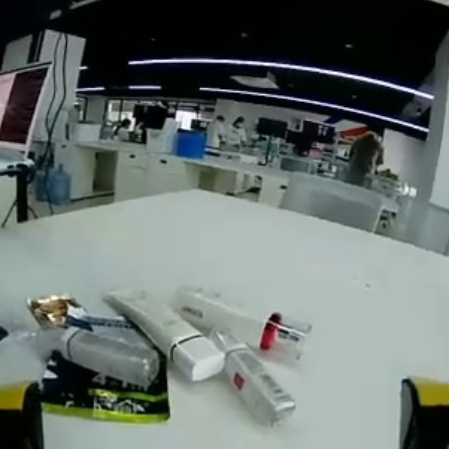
How wide does the hand have to open to take the small bottle seen at [261, 394]?

33 mm

which one is more distant the white tube seen at [196, 357] or the black-green packet seen at [76, 391]

the white tube

What's the distance between the small bottle seen at [261, 394] and the black-green packet seen at [76, 391]?

159 mm

